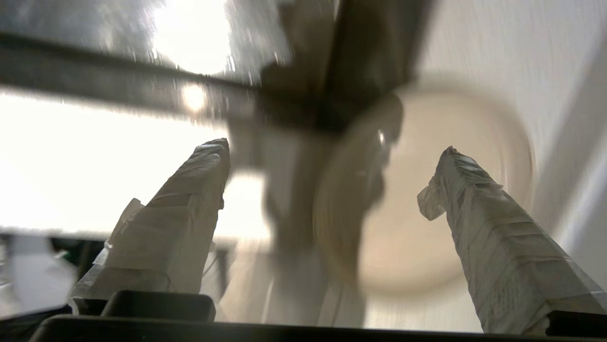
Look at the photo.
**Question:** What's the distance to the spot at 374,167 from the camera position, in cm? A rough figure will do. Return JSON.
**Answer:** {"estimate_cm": 27}

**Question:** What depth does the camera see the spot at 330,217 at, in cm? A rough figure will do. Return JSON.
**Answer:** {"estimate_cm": 27}

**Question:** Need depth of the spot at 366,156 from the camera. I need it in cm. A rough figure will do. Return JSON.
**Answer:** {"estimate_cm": 26}

